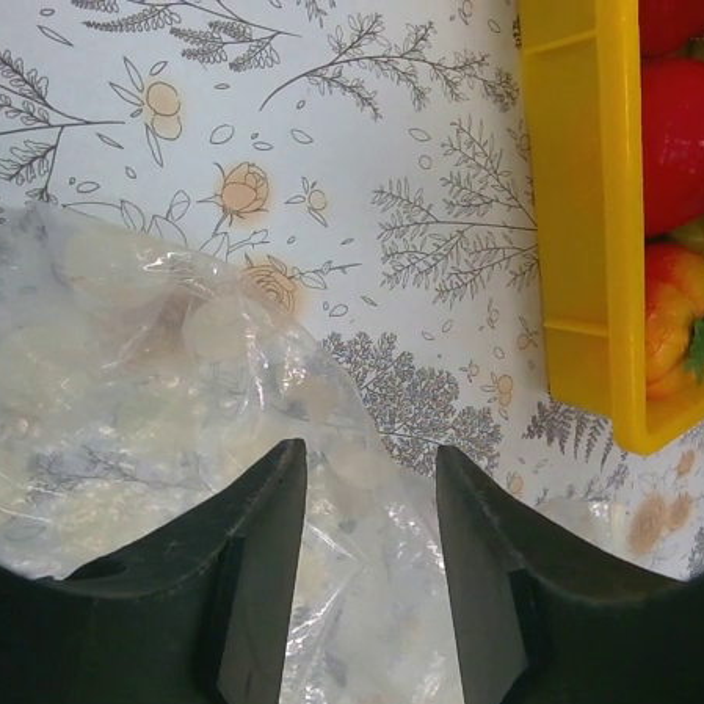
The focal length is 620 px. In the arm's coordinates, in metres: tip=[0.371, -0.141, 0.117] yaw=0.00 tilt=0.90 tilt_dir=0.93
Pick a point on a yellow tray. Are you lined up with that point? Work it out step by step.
Yellow tray: at (580, 43)
Spot straight below the gripper: (212, 389)
Error right in the picture: about 0.139 m
Error up in the picture: about 0.132 m
Picture right, in the arm's axes = (cos(yaw), sin(yaw)) = (cos(0.00), sin(0.00)) = (1.000, 0.000)
Picture up, in the arm's axes = (-sin(yaw), cos(yaw)) = (0.000, 1.000)
Move = error right * picture right + error up * picture up = 0.139 * (1.000, 0.000) + 0.132 * (0.000, 1.000) = (0.139, 0.132) m
Goal = tip + move = (0.371, -0.141) + (0.139, 0.132) = (0.510, -0.009) m
Length of the move = sqrt(0.139^2 + 0.132^2) = 0.192 m
Lined up (within 0.02 m)? 0.192 >= 0.02, so no
